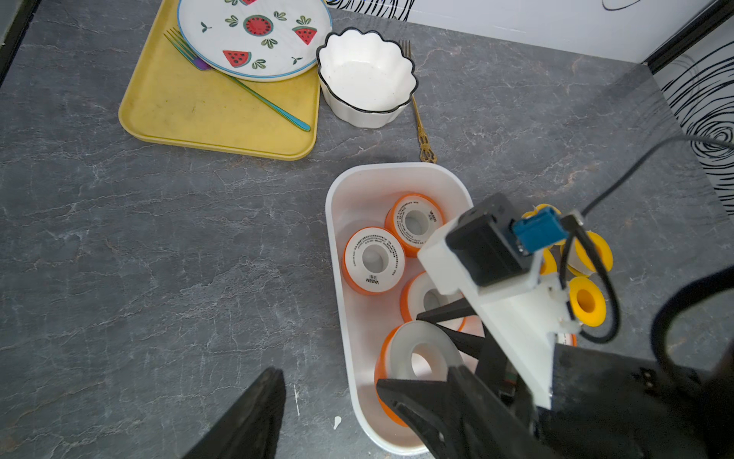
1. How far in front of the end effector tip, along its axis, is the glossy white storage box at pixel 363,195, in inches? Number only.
9.2
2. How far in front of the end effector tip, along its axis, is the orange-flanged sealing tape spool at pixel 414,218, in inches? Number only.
9.2
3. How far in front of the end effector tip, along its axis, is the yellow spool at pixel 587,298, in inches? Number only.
7.8
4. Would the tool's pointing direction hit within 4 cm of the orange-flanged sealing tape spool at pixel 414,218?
no
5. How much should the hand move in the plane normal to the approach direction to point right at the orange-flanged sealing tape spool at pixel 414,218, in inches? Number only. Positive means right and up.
[2.5, -1.8]
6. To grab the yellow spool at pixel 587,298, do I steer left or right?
right
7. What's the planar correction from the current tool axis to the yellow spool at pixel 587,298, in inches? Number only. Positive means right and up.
[11.5, -5.4]
